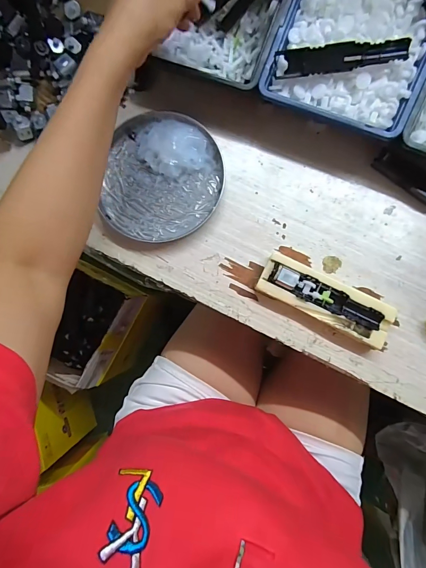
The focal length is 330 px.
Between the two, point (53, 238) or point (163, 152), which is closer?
point (53, 238)

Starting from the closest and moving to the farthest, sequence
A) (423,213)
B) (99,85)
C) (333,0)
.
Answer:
(99,85) < (333,0) < (423,213)

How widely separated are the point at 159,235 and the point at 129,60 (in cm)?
16.9

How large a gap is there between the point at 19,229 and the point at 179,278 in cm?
16.7

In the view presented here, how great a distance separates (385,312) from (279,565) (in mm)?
236

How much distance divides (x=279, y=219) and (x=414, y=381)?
22.3 centimetres

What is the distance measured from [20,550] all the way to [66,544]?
21mm

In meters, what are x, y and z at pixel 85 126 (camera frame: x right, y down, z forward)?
(-0.099, -0.123, 0.259)

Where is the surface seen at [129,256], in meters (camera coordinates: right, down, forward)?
(-0.094, -0.031, 0.377)

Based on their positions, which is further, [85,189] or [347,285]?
[347,285]

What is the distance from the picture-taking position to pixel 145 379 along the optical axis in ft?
1.657

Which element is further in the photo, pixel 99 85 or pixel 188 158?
pixel 188 158

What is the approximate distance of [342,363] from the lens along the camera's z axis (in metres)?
0.355

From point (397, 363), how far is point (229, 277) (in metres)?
0.199

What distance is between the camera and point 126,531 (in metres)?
0.182

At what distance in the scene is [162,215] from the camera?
0.381m

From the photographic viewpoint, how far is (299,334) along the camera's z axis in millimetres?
360

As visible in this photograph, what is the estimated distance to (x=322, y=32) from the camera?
1.039 ft

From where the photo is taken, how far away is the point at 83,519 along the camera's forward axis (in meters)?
0.174

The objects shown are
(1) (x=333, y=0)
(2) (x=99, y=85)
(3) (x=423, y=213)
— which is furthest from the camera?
(3) (x=423, y=213)

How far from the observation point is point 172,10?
0.266m

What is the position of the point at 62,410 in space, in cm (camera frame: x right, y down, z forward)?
(-39.5, 33.2, 87.8)

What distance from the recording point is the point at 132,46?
25.5 centimetres
